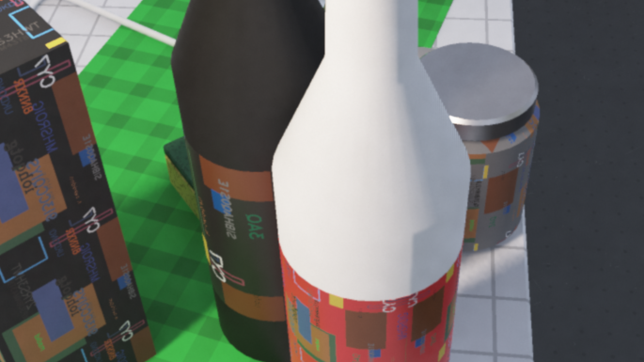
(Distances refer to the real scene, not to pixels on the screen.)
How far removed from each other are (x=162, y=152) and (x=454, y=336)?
0.787 feet

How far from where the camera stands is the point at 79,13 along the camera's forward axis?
2.478 ft

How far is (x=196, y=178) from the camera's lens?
1.414 ft

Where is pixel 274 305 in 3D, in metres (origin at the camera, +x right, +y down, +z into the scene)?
(-0.024, 0.063, 0.472)

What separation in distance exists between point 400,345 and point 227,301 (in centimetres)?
13.5

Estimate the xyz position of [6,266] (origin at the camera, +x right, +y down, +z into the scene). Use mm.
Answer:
(-140, 38, 406)

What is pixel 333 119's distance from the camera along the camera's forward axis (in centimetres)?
31.7

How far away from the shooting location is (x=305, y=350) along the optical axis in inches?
15.83

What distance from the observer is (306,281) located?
36.3cm

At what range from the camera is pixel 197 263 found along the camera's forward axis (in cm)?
56.3

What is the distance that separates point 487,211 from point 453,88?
0.076 metres

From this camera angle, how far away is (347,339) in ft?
1.233

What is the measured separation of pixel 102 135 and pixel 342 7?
0.392m

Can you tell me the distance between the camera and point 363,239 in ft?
1.082

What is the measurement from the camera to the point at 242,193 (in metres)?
0.415

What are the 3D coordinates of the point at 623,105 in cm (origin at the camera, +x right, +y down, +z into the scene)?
(59.4, -14.8, 183.2)
